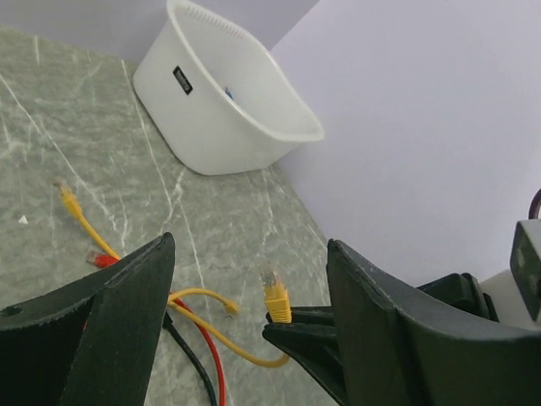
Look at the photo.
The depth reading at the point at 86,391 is 7.7 cm.
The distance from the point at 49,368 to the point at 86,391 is 1.7 cm.
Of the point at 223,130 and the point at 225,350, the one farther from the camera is the point at 223,130.
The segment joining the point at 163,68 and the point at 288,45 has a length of 41.1 cm.
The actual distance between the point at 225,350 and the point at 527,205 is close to 60.2 cm.
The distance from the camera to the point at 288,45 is 88.4 cm.
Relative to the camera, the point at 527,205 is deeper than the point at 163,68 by 12.5 cm.
